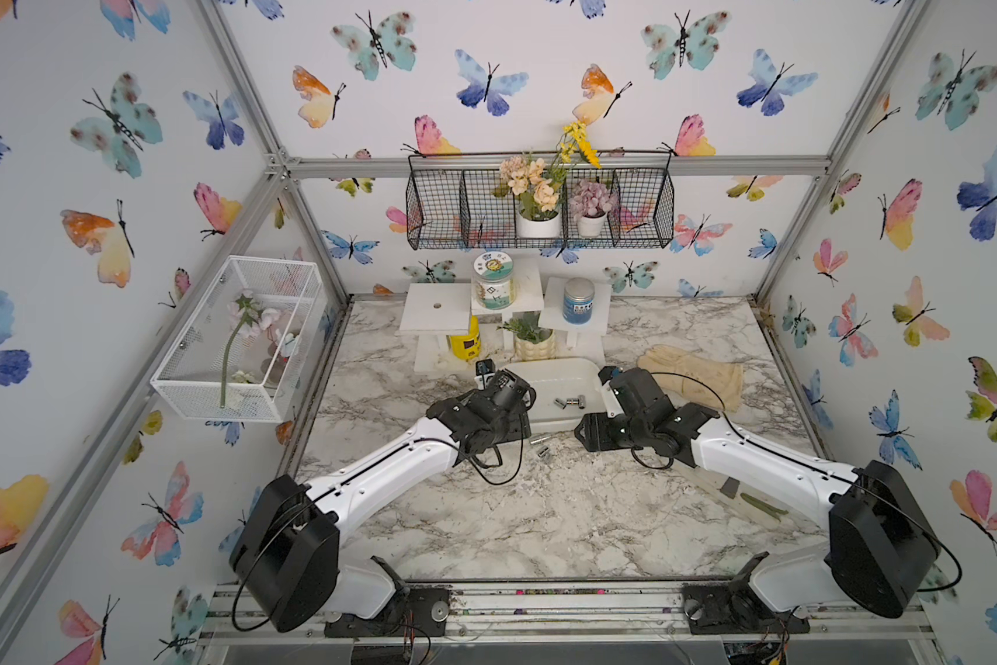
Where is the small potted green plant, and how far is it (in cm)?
(530, 343), 100.8 cm
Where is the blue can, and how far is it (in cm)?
(577, 296), 90.6 cm
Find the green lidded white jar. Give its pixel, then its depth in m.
(493, 270), 0.841 m
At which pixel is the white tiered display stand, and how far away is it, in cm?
(433, 312), 99.1 cm
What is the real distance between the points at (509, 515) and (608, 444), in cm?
26.1
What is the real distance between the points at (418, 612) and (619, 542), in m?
0.377
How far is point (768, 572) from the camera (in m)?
0.614
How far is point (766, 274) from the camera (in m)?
1.206
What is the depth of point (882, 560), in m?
0.421
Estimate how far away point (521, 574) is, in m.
0.796
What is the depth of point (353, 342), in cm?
114.2
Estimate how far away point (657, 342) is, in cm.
114.0
